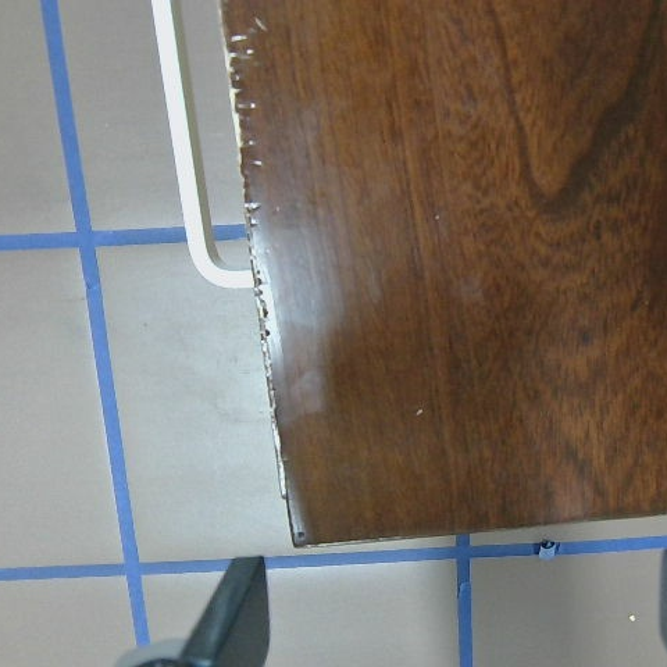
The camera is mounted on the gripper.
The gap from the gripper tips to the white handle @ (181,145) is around 0.20 m.
